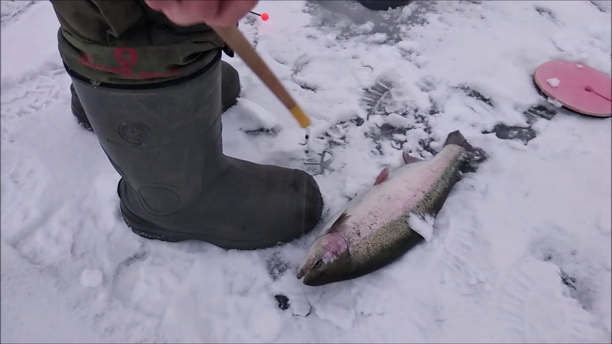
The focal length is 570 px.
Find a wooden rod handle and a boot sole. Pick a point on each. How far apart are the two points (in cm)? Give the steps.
Wooden rod handle: pixel (260, 69), depth ≈ 73.5 cm
Boot sole: pixel (179, 237), depth ≈ 95.5 cm
Offset in the image plane ≈ 28.4 cm
Depth offset = 95.5 − 73.5 = 22.0 cm
Total distance = √(offset in the image plane² + depth offset²) = √(28.4² + 22.0²) = 35.9 cm
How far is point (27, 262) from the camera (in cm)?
91.8
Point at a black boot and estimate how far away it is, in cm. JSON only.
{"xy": [193, 166], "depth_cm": 86.5}
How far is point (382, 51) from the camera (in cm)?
133.3
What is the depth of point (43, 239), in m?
0.94
